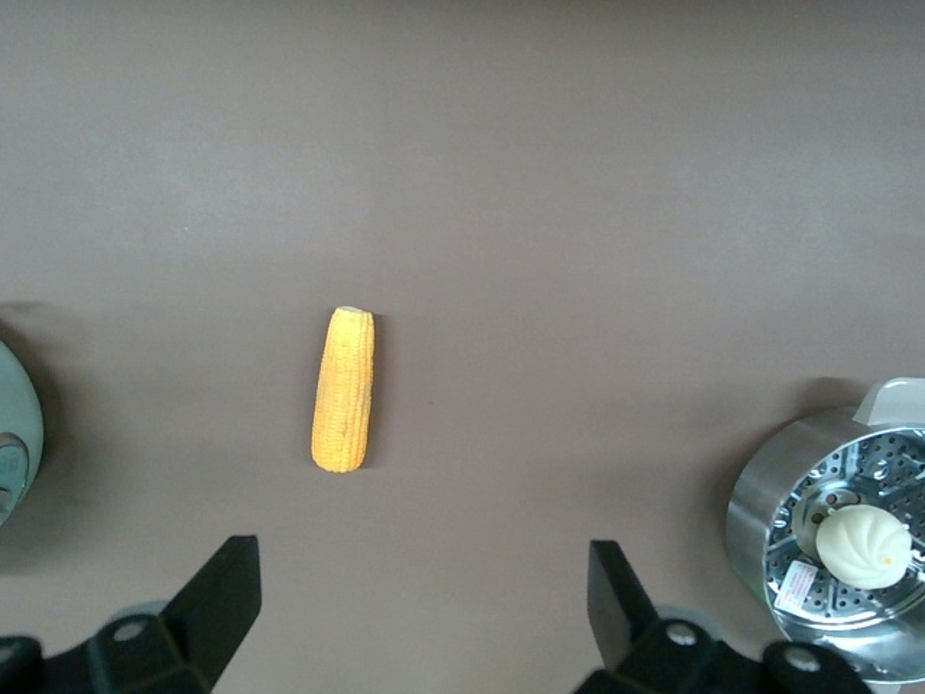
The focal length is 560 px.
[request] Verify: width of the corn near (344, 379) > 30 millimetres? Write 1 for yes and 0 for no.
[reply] 1
